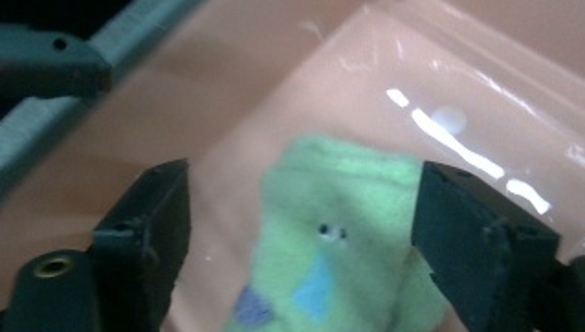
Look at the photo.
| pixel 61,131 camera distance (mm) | 170 |
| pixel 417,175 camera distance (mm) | 143 |
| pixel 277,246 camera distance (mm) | 160 |
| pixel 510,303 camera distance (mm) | 72 |
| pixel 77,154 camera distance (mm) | 181 |
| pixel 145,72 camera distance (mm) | 177 |
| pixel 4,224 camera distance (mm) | 173 |
